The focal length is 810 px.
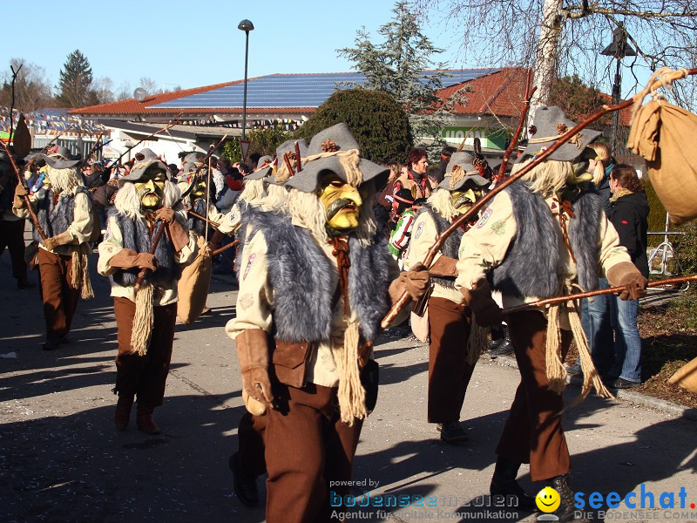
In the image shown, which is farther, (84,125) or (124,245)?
(84,125)

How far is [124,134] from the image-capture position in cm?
2463

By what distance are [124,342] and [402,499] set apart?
2.44 m

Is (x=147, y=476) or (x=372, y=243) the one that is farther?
(x=147, y=476)

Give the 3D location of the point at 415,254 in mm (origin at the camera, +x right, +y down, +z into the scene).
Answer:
(507, -50, 6193)

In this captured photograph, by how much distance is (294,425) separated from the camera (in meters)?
3.59

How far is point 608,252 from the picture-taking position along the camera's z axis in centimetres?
483

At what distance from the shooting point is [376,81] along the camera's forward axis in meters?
18.9

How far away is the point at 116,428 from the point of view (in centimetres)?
623

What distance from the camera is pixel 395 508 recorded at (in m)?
4.85

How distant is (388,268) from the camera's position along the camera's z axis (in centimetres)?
388

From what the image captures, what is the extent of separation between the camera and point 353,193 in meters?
3.73

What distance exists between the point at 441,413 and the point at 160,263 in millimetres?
2359

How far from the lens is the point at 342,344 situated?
12.3 feet

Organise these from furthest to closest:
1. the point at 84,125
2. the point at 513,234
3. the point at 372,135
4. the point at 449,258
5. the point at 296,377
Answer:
the point at 84,125
the point at 372,135
the point at 449,258
the point at 513,234
the point at 296,377

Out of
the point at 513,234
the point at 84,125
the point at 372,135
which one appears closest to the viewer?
the point at 513,234

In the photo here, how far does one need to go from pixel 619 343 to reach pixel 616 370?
0.28 meters

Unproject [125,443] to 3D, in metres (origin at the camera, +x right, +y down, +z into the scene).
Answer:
(-1.62, 1.32, 5.92)

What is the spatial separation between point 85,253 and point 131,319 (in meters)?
3.18

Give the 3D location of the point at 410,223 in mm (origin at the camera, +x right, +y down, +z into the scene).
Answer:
(626, -381, 8190)

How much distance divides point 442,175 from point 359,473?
506 cm

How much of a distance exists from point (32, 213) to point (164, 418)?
394cm

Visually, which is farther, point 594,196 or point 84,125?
point 84,125
